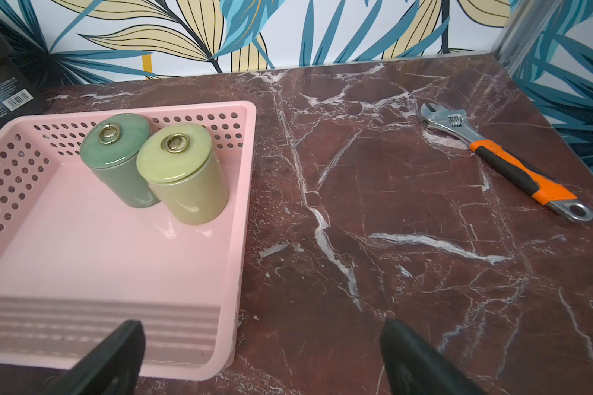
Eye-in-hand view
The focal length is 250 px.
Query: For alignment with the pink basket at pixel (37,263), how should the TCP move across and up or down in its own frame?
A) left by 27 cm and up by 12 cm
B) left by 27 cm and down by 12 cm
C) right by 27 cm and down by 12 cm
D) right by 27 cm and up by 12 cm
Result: B
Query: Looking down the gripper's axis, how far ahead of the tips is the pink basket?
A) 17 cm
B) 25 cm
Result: A
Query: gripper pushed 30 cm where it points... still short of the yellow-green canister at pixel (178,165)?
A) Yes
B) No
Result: B
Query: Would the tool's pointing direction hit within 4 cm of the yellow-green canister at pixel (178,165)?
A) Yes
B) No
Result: B
